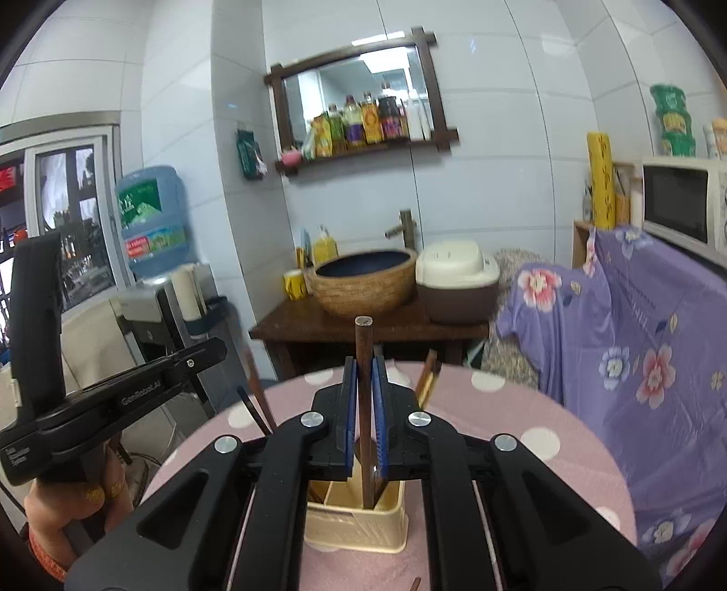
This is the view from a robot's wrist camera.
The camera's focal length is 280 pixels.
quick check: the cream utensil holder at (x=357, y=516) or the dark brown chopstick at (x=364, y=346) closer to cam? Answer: dark brown chopstick
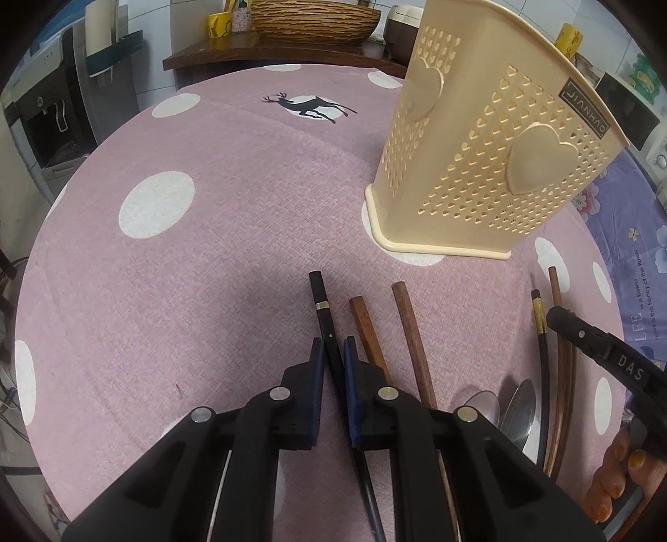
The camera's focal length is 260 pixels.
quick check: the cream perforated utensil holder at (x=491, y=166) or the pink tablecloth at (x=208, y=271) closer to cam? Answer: cream perforated utensil holder
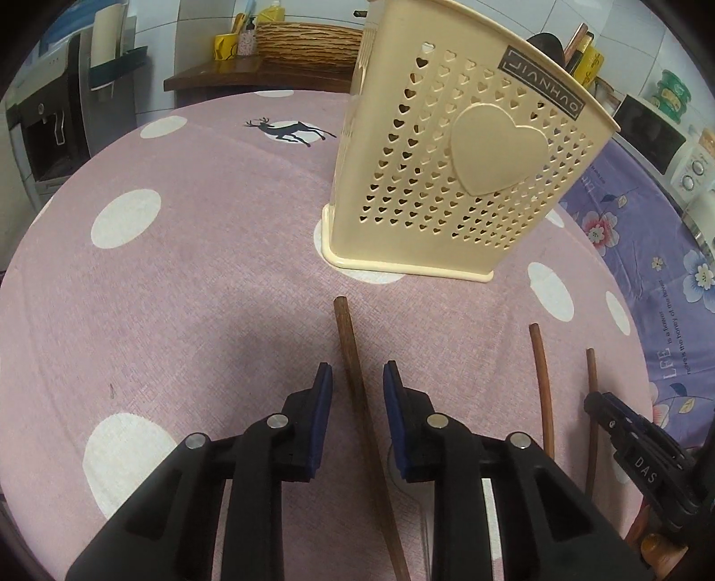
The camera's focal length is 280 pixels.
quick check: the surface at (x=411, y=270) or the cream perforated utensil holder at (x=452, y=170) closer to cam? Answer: cream perforated utensil holder at (x=452, y=170)
